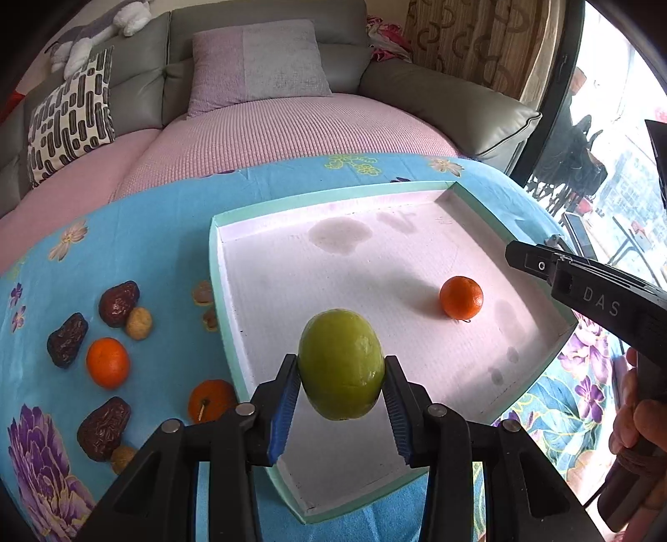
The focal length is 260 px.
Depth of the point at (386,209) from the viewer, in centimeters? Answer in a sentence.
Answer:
The range from the camera to the point at (386,209) is 26.6 cm.
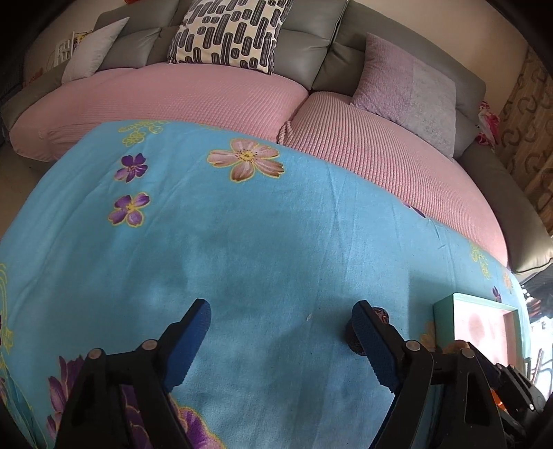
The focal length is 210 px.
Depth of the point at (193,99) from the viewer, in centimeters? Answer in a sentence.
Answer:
The range from the camera to the point at (193,99) is 30.8 cm.
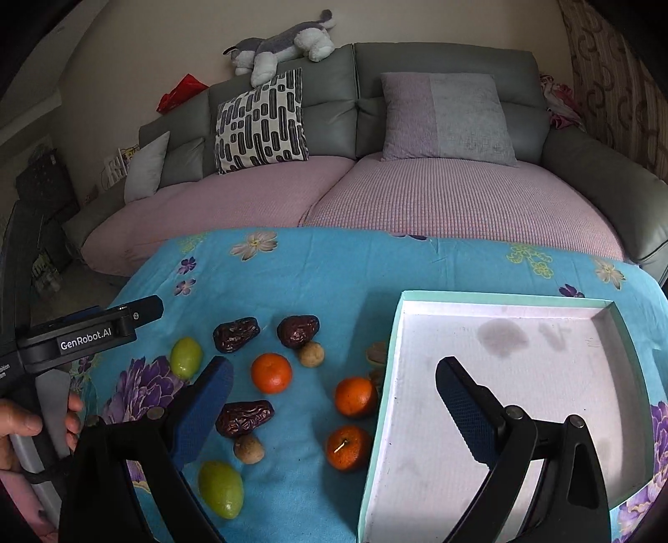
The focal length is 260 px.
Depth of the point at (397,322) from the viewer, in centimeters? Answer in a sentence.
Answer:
The range from the camera to the point at (397,322) is 21.7 cm.
